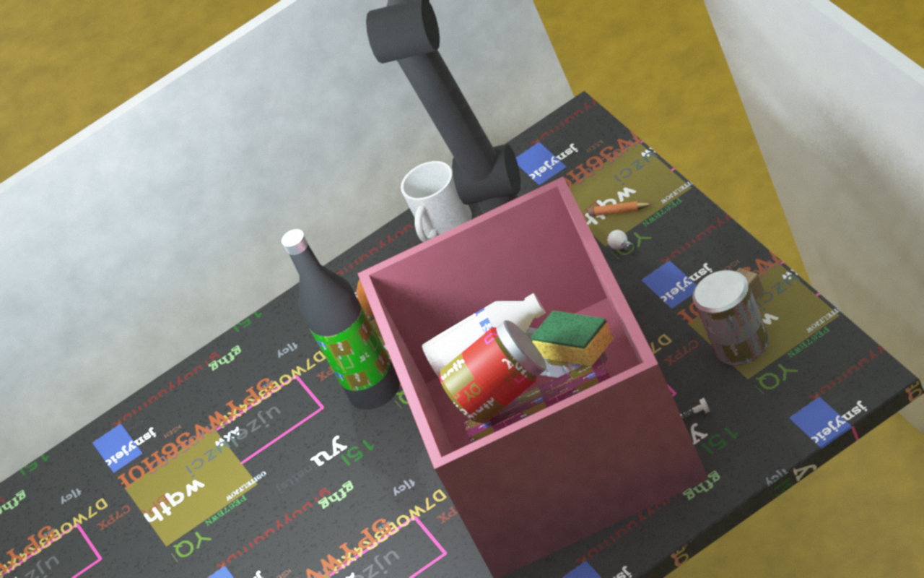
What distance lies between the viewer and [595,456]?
3543 mm

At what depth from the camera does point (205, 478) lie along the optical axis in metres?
3.943

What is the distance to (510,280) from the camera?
384.7 centimetres

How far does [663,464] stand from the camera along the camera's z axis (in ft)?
11.753

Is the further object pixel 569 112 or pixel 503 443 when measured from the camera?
pixel 569 112

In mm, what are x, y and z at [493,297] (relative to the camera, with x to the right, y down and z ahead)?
(42, 11, 3857)

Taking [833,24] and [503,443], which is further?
[833,24]

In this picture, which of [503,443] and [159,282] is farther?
[159,282]

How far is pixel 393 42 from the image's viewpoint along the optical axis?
3689mm

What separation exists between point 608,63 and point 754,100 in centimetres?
124.1

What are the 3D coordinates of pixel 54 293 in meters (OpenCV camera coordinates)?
(-0.582, 0.007, 4.091)

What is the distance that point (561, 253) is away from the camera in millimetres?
3843

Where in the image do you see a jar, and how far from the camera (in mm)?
(492, 371), 3547 mm

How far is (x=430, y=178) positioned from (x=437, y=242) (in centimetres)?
37.1

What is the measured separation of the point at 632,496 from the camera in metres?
3.603

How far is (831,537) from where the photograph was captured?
455.5 centimetres

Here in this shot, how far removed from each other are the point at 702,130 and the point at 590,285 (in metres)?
1.512

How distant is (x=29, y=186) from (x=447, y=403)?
66.2 cm

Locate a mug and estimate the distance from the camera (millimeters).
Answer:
(434, 199), 4064 millimeters
